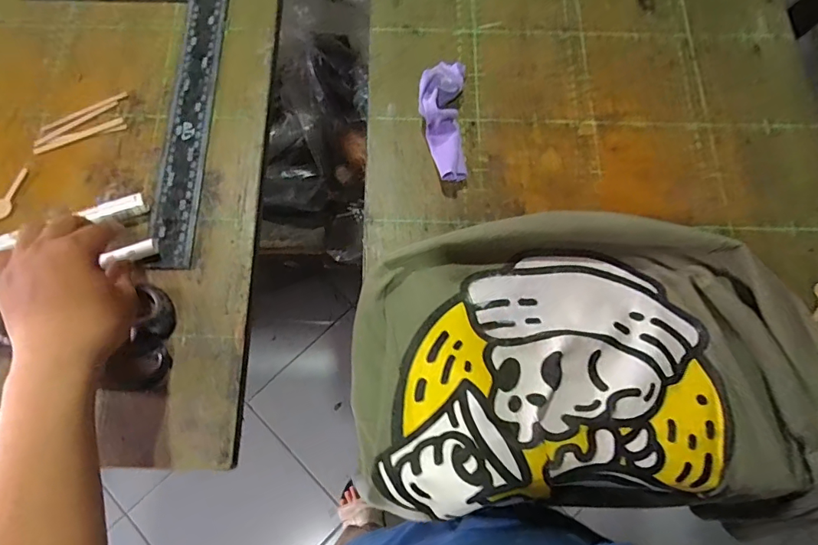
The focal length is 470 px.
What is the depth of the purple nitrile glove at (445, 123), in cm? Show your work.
Edge pixels: (441, 62), (444, 182)
Actual size: about 10.3 cm
Size in pixels = sqrt((444 - 441)^2 + (182 - 62)^2) = 120 px
Depth = focal length * actual size / size in pixels = 470 * 10.3 / 120 = 40.3 cm
